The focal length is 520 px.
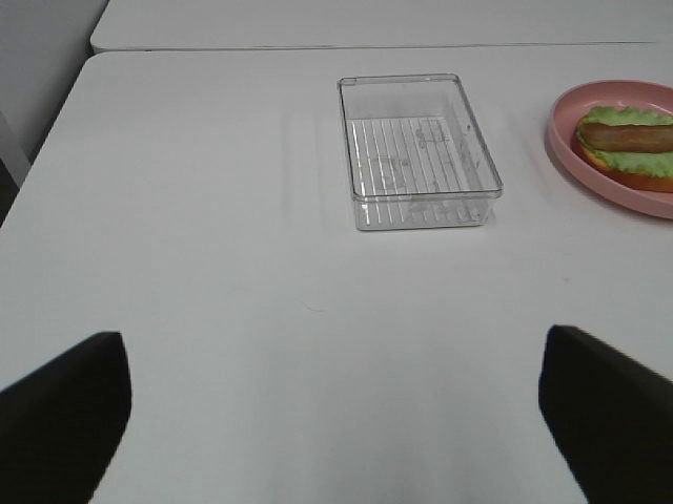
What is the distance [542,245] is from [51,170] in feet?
1.588

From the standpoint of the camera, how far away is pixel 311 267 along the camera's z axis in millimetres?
452

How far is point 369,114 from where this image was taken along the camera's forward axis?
1.968 feet

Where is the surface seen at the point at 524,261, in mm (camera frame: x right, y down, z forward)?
(167, 29, 459)

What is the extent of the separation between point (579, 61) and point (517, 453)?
0.535 metres

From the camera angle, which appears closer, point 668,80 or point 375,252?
point 375,252

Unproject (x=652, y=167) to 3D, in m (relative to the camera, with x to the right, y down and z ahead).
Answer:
(0.305, -0.059, 0.503)

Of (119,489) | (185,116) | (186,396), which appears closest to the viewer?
(119,489)

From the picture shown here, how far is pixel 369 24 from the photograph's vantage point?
742 millimetres

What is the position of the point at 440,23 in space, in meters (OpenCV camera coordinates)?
(0.151, -0.294, 0.747)

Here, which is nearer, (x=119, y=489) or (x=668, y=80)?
(x=119, y=489)

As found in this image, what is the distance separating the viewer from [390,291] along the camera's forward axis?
436mm

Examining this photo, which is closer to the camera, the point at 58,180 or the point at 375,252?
the point at 375,252

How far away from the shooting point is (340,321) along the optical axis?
415 mm

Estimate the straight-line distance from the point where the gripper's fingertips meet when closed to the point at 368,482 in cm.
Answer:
24.9

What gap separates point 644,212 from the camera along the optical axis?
48.7 cm

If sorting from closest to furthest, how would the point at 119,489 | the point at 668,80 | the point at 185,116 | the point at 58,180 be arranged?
the point at 119,489 < the point at 58,180 < the point at 185,116 < the point at 668,80

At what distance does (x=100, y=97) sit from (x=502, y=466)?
566 mm

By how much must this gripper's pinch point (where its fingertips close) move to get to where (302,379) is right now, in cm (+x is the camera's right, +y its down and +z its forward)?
(-2.4, 7.9, 25.9)

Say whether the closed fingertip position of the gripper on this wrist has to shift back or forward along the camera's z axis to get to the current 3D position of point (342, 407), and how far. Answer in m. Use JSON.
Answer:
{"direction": "forward", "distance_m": 0.245}

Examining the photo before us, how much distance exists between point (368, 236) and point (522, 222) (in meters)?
0.147

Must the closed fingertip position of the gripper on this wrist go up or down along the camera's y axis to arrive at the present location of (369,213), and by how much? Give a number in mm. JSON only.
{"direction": "up", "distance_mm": 46}

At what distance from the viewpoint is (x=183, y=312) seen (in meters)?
0.419

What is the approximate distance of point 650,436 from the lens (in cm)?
8.4

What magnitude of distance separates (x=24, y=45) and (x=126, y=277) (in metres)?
0.321

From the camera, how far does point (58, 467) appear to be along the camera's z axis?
0.092 m

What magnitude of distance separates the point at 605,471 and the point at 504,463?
27.3 cm
